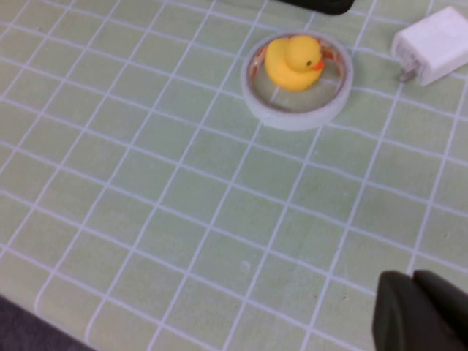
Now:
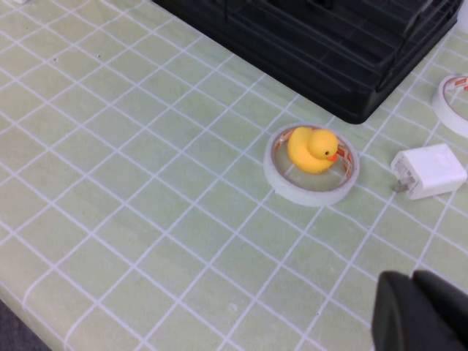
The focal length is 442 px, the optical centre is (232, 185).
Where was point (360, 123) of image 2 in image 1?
[346, 12]
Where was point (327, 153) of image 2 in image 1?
[309, 63]
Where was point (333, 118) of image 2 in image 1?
[312, 15]
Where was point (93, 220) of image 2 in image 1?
[80, 212]
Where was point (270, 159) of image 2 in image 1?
[248, 89]
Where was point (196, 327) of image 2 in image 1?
[211, 296]
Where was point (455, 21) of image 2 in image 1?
out of view
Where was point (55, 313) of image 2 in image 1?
[68, 318]
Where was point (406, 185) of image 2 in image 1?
[413, 71]
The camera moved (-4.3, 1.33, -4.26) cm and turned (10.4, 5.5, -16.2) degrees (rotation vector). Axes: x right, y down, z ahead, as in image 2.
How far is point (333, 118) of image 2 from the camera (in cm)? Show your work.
In image 1: (312, 15)
Lens distortion: small
Without the rotation = (312, 15) rotated by (-10.4, -5.5, 16.2) degrees = (297, 124)
Disparity in x = 297 − 333 = -36 px
Pixels from centre = 297 − 232 = 65 px
Depth = (focal length × move right − pixels from centre × move ahead) / disparity = (442 × (-4.3) − 65 × (-4.26)) / (-36) = (-1900.6 − (-276.9)) / (-36) = -1623.7 / (-36) = 45.1 cm
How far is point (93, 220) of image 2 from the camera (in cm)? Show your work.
In image 1: (80, 212)
Lens distortion: small
Without the rotation = (80, 212) rotated by (-10.4, -5.5, 16.2) degrees = (14, 243)
Disparity in x = 14 − 93 = -79 px
Pixels from centre = 14 − 232 = -218 px
Depth = (focal length × move right − pixels from centre × move ahead) / disparity = (442 × (-4.3) − (-218) × (-4.26)) / (-79) = (-1900.6 − 928.68) / (-79) = -2829.28 / (-79) = 35.8 cm
